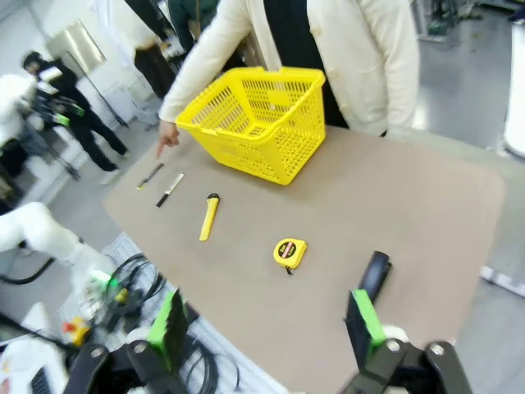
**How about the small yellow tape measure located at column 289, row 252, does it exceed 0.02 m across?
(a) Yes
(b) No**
a

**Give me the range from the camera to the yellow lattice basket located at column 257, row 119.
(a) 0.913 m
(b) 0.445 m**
a

